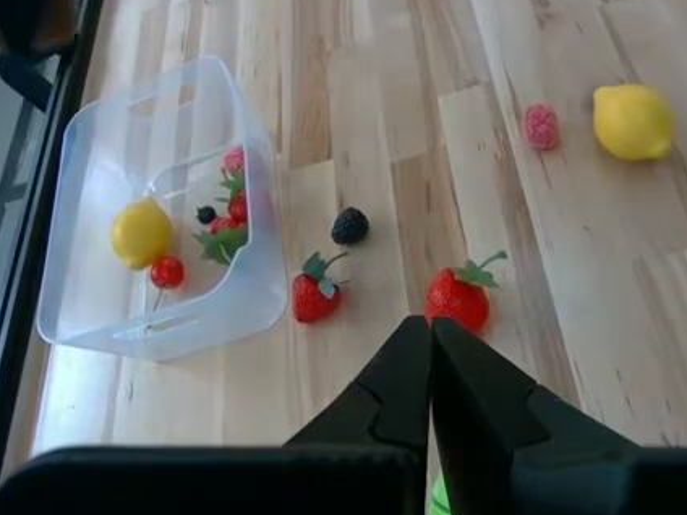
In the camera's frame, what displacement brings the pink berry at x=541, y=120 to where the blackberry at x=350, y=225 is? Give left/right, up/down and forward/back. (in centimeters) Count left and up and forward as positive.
(12.5, -6.8, 0.8)
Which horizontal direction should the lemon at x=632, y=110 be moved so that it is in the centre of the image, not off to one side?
left
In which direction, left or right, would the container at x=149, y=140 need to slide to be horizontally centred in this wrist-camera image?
right
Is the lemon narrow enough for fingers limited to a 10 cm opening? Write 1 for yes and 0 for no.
1
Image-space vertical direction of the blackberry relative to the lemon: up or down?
down
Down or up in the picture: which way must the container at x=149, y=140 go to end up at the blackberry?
down
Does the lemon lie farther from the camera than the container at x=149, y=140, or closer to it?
closer
